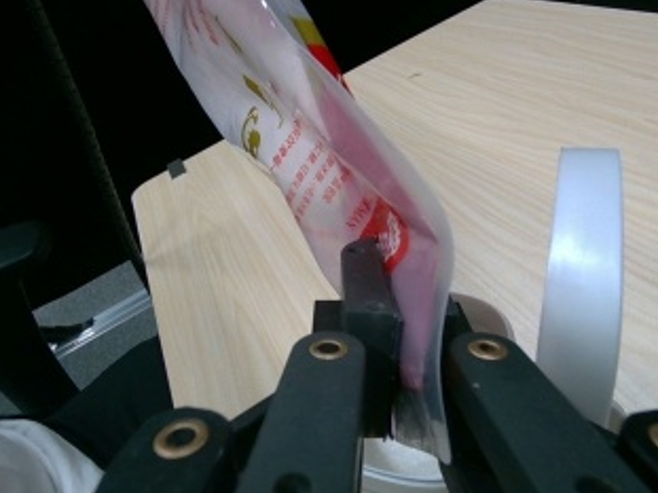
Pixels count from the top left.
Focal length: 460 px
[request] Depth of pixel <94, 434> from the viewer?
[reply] 407 millimetres.
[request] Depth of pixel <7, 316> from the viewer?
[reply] 479 millimetres.
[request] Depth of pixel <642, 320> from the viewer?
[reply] 248 millimetres.
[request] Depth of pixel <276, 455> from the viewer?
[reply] 51 millimetres.
